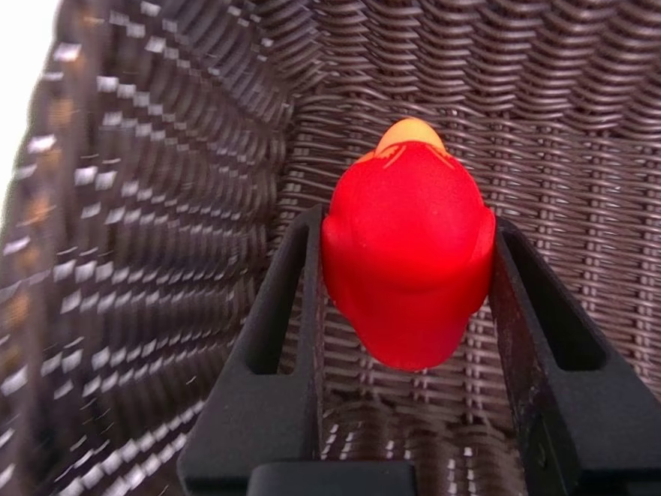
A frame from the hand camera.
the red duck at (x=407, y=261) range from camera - 95 millimeters
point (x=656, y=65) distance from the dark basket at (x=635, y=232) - 67 millimeters
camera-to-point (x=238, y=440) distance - 66 millimeters
